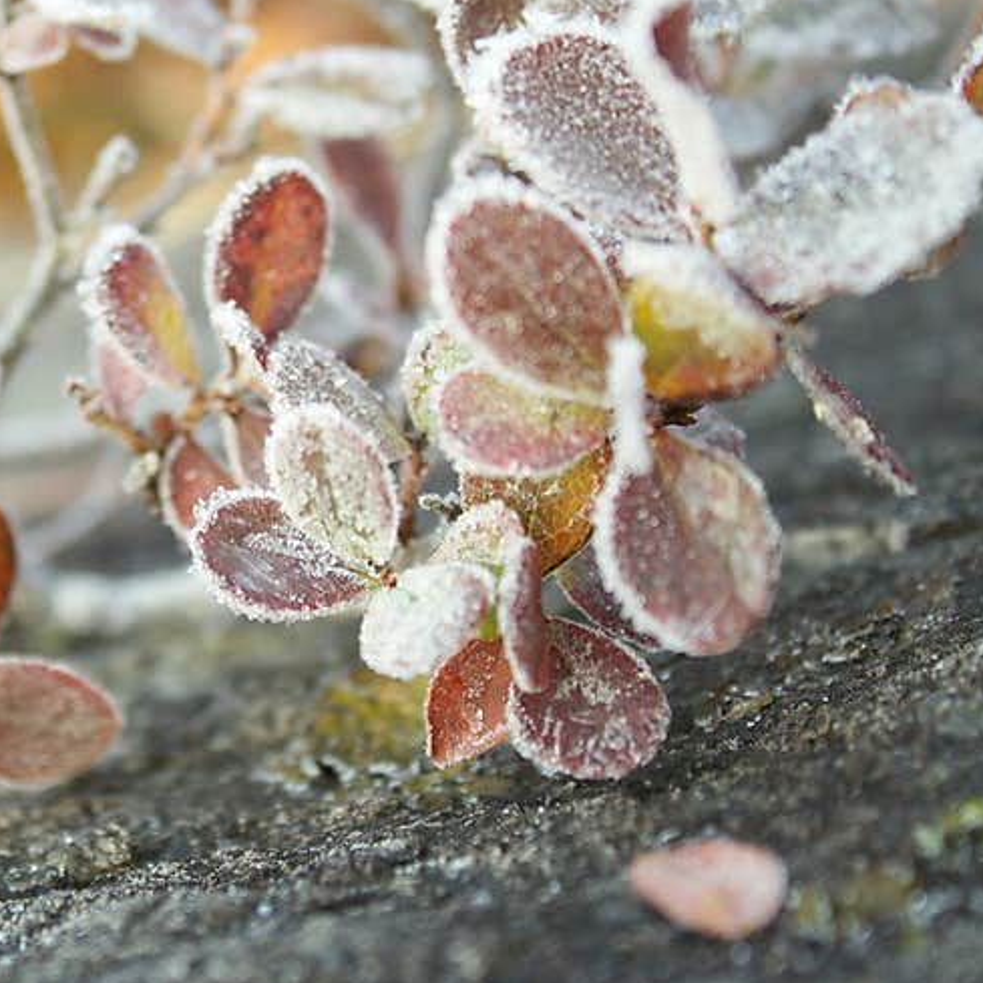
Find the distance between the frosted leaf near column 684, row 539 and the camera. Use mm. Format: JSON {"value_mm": 150}
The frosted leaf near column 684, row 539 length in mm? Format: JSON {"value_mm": 17}
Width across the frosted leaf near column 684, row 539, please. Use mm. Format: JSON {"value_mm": 10}
